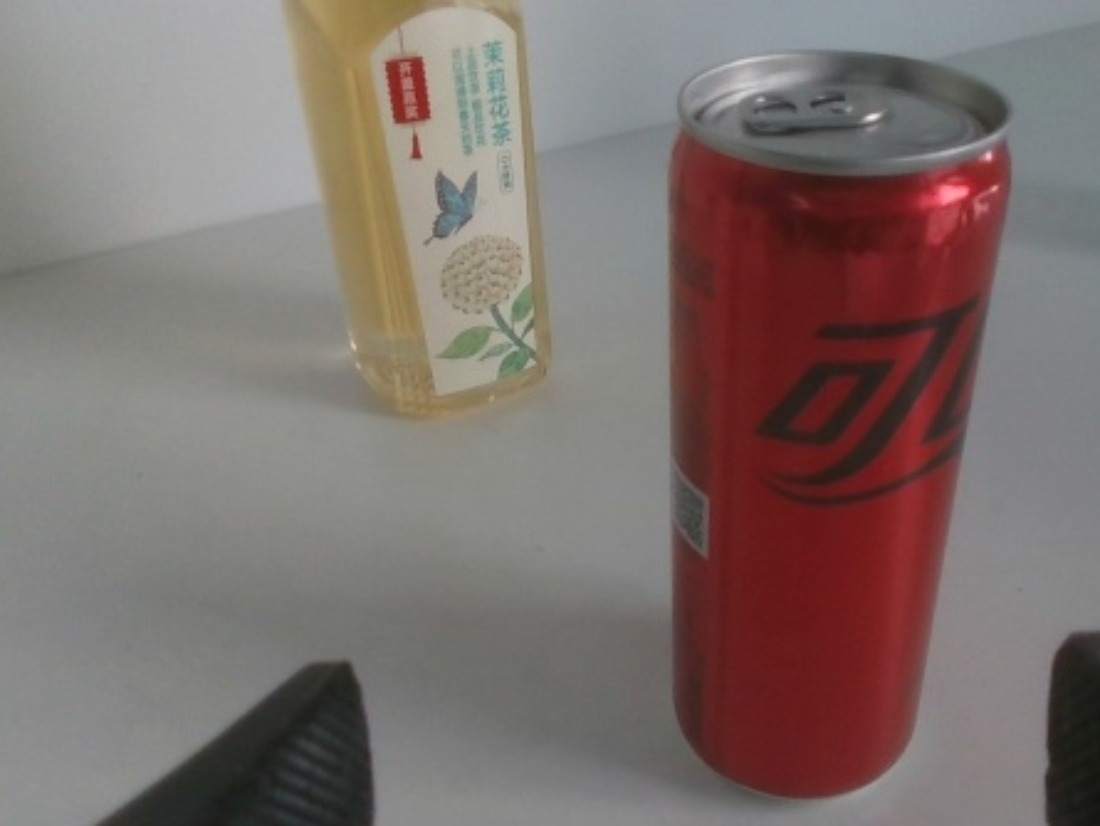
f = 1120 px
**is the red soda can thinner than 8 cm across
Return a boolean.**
true

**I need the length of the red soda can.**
~15.4 cm

